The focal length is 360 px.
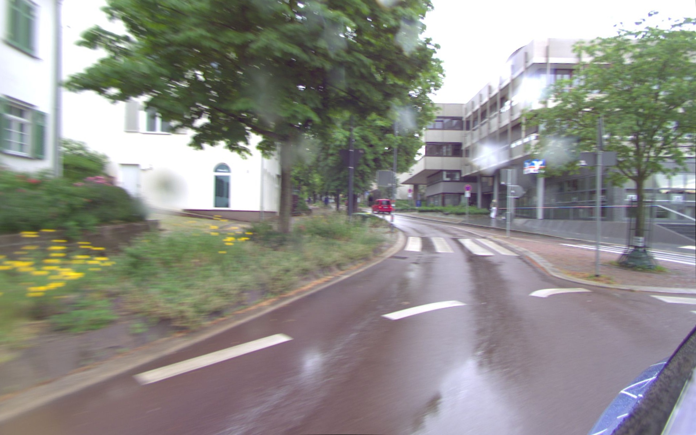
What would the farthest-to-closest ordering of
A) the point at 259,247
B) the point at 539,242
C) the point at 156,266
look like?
the point at 539,242 > the point at 259,247 > the point at 156,266

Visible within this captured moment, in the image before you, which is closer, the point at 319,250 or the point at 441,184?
the point at 319,250

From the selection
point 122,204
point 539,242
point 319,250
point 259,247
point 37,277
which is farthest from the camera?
point 539,242

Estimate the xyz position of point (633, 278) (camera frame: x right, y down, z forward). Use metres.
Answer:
(6.25, 1.35, 7.75)

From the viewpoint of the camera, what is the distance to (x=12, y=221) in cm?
598

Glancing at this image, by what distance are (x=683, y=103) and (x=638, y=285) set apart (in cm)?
455

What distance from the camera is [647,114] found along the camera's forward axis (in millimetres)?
9220

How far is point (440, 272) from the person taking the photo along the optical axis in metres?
8.08

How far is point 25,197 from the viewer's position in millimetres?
6415

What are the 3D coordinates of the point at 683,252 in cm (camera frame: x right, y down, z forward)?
(1395, 155, 1474)

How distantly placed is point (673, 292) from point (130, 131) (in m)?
22.0

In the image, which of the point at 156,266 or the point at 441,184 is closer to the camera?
the point at 156,266

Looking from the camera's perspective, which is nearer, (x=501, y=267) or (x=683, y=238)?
(x=501, y=267)

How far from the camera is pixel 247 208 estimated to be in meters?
19.4

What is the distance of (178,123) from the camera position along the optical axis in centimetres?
709

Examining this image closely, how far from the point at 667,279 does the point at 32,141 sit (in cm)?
1610

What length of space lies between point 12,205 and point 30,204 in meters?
0.32

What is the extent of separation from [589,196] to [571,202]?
2.62m

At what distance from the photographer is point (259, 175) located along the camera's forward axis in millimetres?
19494

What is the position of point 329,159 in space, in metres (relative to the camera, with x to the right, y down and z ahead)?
(-0.72, -2.64, 18.31)

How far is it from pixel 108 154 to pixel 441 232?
18130mm

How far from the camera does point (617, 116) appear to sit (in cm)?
898

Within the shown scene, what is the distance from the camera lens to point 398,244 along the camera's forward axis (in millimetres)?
13141
